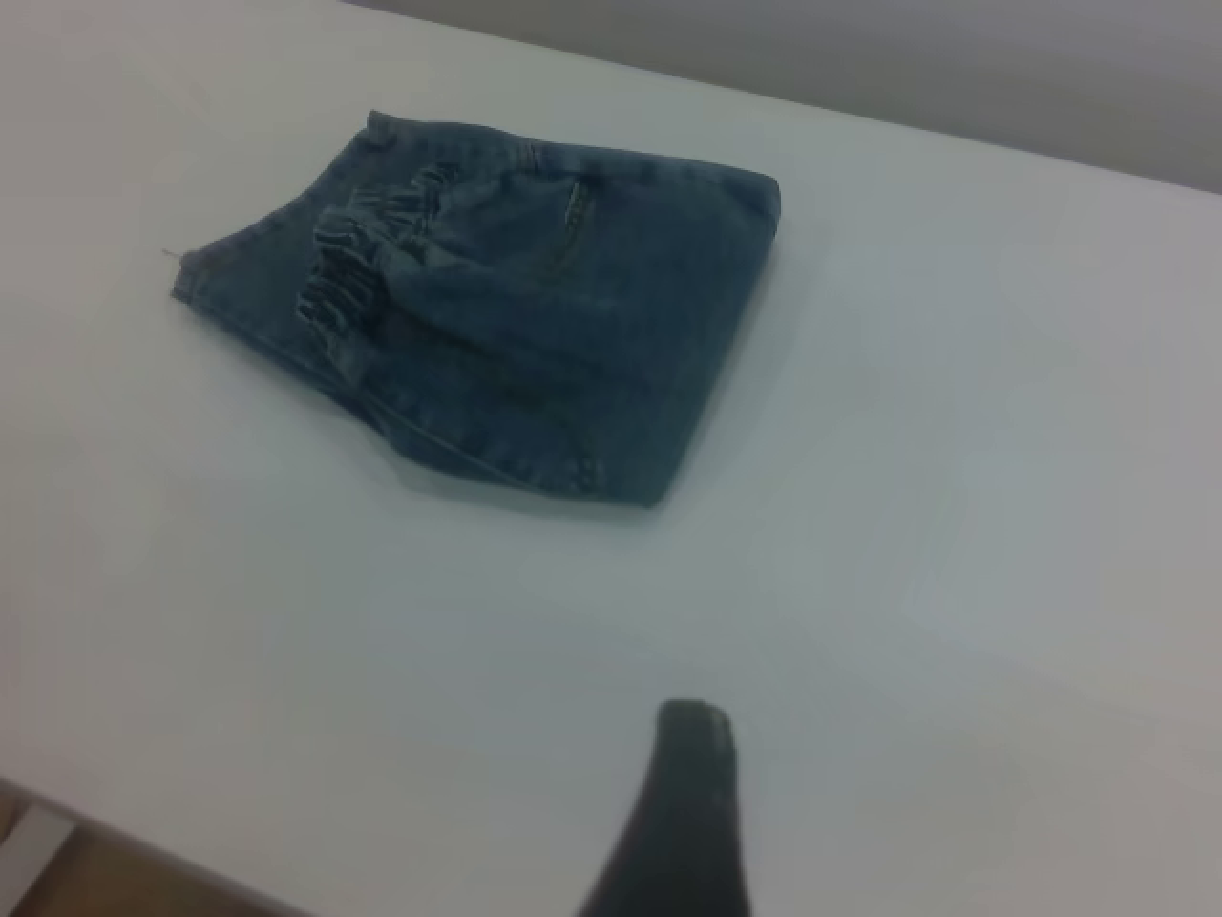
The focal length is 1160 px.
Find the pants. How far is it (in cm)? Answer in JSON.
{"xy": [554, 323], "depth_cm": 58.1}
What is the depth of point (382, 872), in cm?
43.4
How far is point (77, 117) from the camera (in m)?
0.739
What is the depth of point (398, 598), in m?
0.506
